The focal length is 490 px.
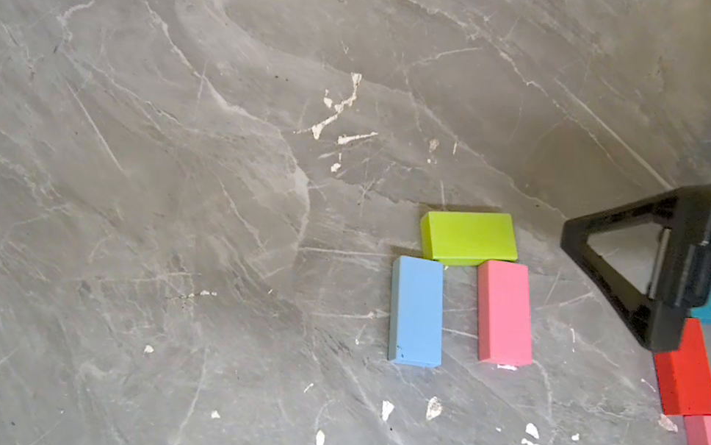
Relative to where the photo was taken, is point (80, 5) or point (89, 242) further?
point (80, 5)

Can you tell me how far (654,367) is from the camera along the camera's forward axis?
34.5 centimetres

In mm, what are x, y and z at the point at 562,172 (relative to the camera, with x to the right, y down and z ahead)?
(152, -32, 384)

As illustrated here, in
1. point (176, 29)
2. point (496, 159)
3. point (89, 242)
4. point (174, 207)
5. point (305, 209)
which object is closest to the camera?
point (89, 242)

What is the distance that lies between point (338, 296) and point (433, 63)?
18.8cm

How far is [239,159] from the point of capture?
0.32 metres

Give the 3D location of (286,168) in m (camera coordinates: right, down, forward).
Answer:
(-0.046, -0.031, 0.324)

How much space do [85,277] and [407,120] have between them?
232mm

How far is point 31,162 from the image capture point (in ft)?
0.92

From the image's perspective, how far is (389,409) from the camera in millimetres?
284

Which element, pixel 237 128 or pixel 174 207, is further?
pixel 237 128

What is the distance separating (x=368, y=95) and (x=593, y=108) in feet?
0.61

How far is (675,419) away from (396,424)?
0.652ft

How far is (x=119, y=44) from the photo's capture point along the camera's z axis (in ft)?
1.06

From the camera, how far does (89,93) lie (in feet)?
1.00

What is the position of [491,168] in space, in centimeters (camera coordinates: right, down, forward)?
(9.6, -3.4, 36.8)

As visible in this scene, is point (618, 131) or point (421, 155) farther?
point (618, 131)

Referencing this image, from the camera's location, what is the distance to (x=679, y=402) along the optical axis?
324 millimetres

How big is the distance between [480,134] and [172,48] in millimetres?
221

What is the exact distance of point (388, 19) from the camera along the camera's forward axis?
392 mm

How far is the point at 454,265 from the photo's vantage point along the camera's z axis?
1.057 feet

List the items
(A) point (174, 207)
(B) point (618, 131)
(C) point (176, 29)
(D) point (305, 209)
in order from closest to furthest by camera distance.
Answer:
(A) point (174, 207), (D) point (305, 209), (C) point (176, 29), (B) point (618, 131)

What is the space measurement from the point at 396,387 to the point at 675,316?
0.483 ft
